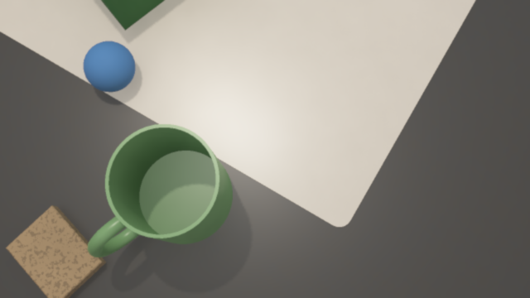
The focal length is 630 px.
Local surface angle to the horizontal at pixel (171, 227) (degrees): 0 degrees
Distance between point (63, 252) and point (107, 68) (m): 0.142 meters
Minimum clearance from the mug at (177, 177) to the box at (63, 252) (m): 0.018 meters
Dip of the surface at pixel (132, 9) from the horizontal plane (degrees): 90 degrees
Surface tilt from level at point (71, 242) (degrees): 0 degrees
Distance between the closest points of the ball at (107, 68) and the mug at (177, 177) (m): 0.058 meters
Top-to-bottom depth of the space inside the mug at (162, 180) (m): 0.081 meters
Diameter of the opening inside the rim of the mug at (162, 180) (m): 0.071 meters
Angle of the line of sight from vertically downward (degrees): 12 degrees
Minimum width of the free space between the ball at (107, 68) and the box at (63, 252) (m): 0.096 meters
